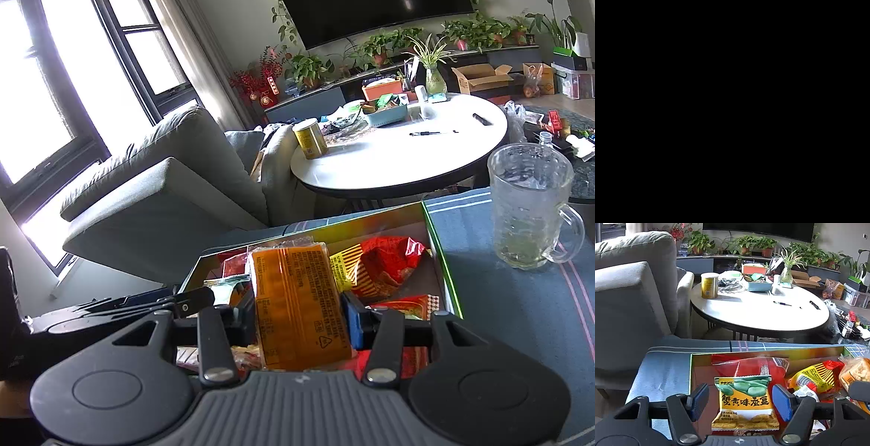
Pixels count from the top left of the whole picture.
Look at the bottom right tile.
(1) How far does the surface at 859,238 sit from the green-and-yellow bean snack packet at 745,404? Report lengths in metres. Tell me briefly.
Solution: Somewhere around 3.56 metres.
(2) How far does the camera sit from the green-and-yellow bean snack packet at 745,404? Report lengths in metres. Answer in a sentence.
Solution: Its depth is about 0.17 metres.
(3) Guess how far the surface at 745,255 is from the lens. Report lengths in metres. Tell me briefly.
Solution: 2.11 metres.
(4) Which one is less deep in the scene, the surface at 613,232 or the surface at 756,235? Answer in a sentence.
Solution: That would be the surface at 613,232.
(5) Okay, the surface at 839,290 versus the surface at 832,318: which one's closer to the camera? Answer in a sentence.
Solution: Pretty sure it's the surface at 832,318.
